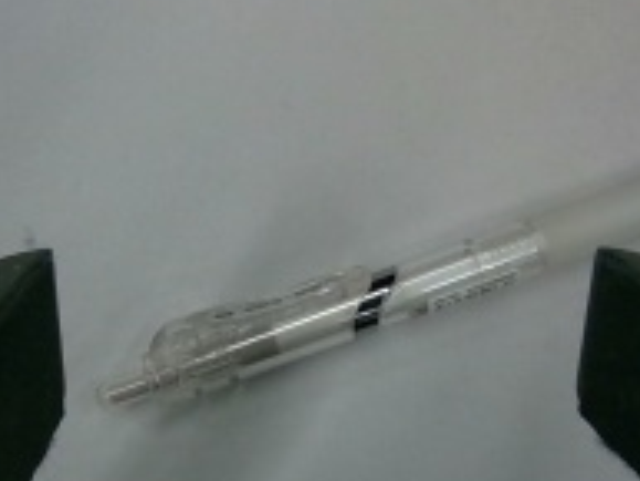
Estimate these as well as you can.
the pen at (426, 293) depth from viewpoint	151 millimeters
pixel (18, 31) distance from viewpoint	160 millimeters
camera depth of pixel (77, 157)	157 millimeters
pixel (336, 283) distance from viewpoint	152 millimeters
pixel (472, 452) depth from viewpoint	154 millimeters
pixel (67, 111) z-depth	158 millimeters
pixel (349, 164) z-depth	162 millimeters
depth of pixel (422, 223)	161 millimeters
